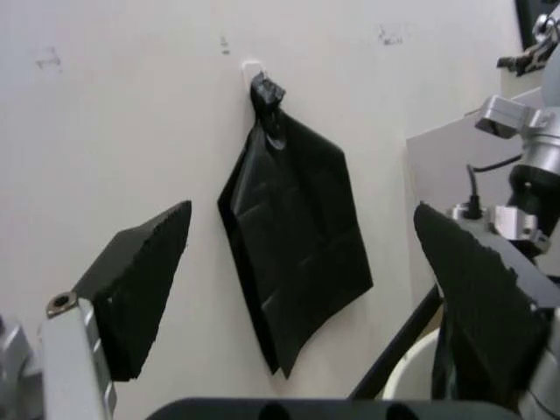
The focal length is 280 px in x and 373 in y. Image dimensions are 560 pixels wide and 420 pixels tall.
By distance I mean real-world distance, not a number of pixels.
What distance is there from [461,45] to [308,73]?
36.78 inches

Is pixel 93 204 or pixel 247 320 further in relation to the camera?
pixel 247 320

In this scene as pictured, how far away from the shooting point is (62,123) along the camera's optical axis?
392 millimetres

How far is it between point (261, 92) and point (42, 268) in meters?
0.399

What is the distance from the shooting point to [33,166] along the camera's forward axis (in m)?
0.369

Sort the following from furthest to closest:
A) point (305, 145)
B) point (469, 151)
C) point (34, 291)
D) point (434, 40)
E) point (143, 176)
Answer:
point (434, 40) > point (469, 151) > point (305, 145) > point (143, 176) > point (34, 291)

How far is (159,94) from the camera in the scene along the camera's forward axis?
0.472 meters

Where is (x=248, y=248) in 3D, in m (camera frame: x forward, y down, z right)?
(0.493, 0.046, -0.050)

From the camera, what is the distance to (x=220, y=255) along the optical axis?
1.658 feet

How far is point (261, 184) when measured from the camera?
0.531 metres

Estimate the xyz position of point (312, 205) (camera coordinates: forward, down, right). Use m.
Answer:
(0.600, -0.011, 0.074)

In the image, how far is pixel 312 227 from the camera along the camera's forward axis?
59.7 centimetres

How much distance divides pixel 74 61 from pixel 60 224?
0.581 feet

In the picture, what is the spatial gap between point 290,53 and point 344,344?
0.517 m

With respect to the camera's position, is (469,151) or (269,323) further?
(469,151)

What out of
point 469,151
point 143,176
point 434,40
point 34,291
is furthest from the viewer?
point 434,40

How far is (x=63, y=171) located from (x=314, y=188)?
16.91 inches

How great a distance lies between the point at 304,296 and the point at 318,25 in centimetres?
49.9

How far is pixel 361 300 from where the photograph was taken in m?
0.712

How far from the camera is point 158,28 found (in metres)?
0.482

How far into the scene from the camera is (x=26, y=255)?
0.357 m

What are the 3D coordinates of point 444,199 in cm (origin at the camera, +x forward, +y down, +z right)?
(82.7, -2.8, 48.7)
